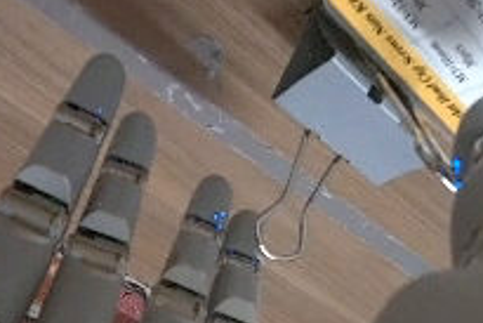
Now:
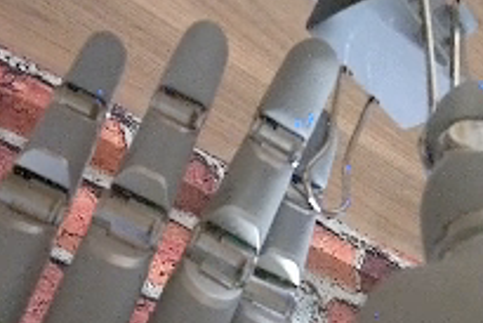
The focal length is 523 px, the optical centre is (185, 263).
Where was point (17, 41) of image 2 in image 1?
out of view
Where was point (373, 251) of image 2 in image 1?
out of view
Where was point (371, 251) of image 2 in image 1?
out of view
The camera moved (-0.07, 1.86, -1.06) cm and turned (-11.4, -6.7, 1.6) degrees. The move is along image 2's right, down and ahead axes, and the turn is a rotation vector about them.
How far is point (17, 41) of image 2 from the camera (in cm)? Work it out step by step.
Same point in image 1: out of view, so can't triangulate
Depth ≈ 40.6 cm
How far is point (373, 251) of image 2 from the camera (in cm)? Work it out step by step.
Same point in image 1: out of view, so can't triangulate
Depth ≈ 58.9 cm
